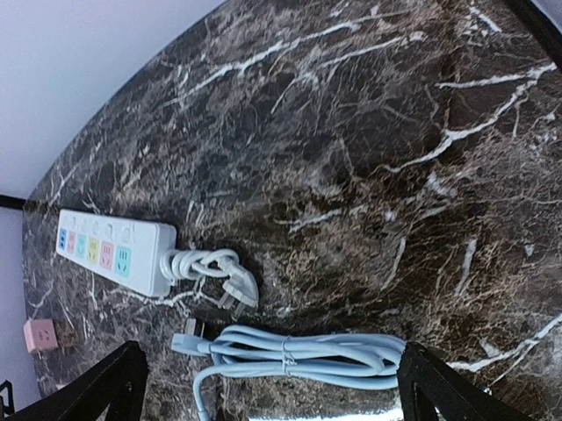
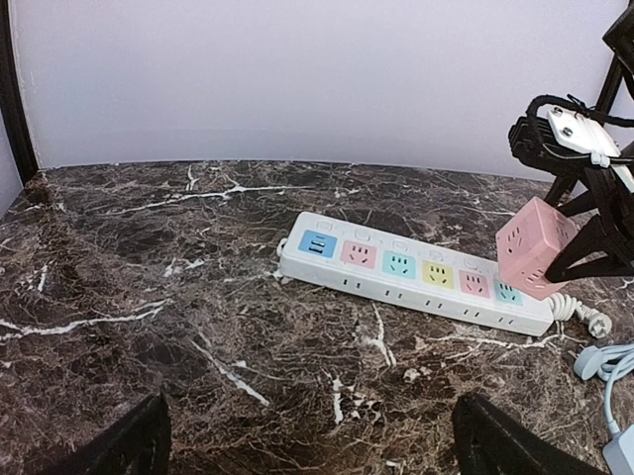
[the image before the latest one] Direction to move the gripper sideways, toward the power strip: left.
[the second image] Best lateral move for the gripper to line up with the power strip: right.
